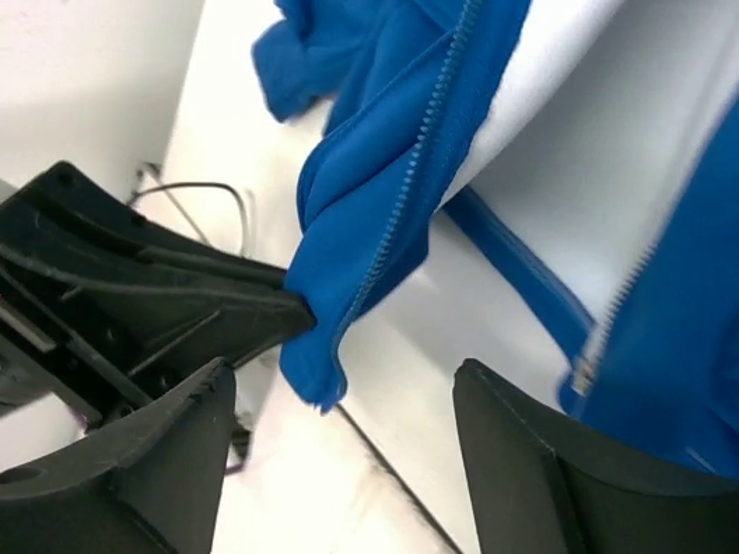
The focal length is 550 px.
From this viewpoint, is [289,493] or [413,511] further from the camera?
[289,493]

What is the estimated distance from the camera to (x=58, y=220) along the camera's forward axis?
0.210m

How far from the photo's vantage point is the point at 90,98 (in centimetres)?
67.1

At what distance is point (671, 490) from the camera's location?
0.204 ft

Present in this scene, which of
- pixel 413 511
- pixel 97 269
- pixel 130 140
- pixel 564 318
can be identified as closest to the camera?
pixel 97 269

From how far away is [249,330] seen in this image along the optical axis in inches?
8.38

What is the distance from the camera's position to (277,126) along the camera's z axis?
1.561ft

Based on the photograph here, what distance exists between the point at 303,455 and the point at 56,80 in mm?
545

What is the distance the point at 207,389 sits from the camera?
117mm

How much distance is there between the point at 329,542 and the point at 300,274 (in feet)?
0.807

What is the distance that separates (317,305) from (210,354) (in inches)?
2.08

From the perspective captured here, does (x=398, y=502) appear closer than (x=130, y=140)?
Yes

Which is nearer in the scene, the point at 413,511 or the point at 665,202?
the point at 665,202

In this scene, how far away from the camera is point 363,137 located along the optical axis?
0.194 m

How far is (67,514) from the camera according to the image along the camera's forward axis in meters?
0.059

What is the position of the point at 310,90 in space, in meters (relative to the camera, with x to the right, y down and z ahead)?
(-0.046, -0.145, 0.427)

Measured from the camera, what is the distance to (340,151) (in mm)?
200

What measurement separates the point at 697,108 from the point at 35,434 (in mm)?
953

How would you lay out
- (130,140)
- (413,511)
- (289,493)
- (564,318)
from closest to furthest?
(564,318)
(413,511)
(289,493)
(130,140)

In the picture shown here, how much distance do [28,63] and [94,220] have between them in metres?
0.546

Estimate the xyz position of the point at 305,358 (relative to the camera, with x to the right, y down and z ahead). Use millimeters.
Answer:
(-25, 32, 212)

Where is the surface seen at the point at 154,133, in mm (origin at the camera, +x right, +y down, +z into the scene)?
(-290, -193, 733)

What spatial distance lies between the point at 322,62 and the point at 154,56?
1.238 feet
